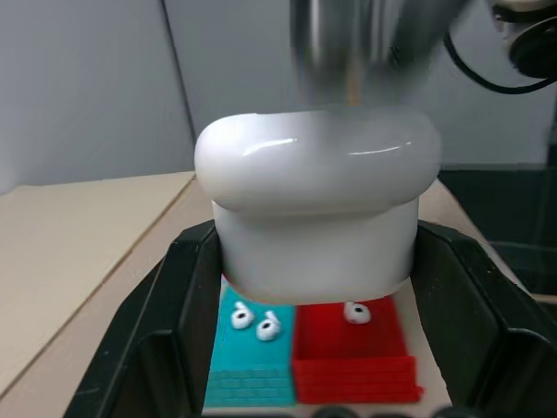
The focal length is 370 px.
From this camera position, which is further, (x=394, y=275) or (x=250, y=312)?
(x=250, y=312)

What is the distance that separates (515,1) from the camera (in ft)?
0.753

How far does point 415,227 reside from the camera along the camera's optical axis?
3.42 inches

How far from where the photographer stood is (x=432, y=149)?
0.072 meters

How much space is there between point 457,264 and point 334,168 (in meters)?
0.031

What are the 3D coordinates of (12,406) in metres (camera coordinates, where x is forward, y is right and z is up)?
(0.272, -0.202, -0.150)

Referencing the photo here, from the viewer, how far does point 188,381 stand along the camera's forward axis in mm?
64

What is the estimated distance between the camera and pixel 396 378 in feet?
0.677

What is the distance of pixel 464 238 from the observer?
80mm

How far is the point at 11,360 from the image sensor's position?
32.0 centimetres

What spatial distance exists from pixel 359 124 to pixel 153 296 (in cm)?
5.1

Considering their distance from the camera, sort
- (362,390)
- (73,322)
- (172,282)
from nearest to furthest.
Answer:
(172,282), (362,390), (73,322)

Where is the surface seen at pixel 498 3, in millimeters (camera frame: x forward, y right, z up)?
(236, 145, 136)

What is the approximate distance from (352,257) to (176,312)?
4.2 centimetres

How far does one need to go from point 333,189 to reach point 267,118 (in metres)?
0.020

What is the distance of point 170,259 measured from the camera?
2.96 inches

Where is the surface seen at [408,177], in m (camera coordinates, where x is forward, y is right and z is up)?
(0.070, 0.025, 0.006)

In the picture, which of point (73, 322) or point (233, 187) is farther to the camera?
point (73, 322)

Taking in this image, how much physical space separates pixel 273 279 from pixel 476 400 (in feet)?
0.155

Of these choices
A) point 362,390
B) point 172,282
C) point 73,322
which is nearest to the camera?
point 172,282

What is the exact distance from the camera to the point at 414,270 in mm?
93

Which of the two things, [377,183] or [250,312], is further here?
[250,312]

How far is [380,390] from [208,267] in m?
0.176
